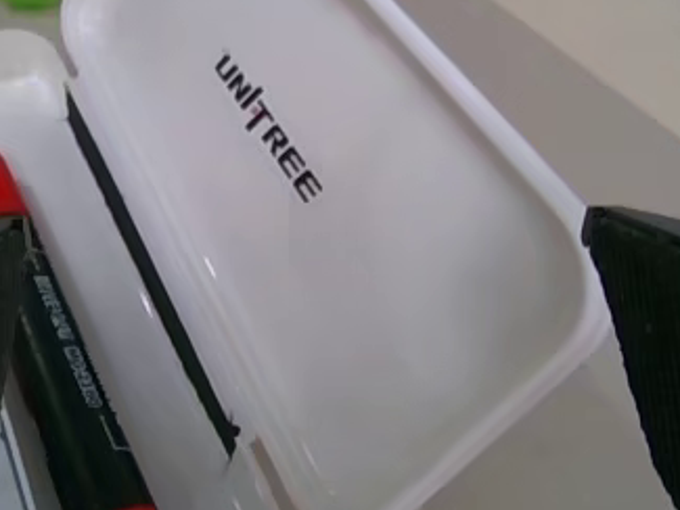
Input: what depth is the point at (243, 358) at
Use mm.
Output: The point at (243, 358) sits about 194 millimetres away.
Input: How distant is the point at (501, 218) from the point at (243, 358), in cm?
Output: My estimate is 7.4 centimetres.
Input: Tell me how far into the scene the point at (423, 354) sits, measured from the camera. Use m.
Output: 0.158 metres.
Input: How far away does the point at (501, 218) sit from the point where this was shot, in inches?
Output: About 5.9 inches from the camera.
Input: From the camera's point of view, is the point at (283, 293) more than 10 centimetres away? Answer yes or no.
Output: yes
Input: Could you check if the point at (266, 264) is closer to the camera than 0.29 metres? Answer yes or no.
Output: yes
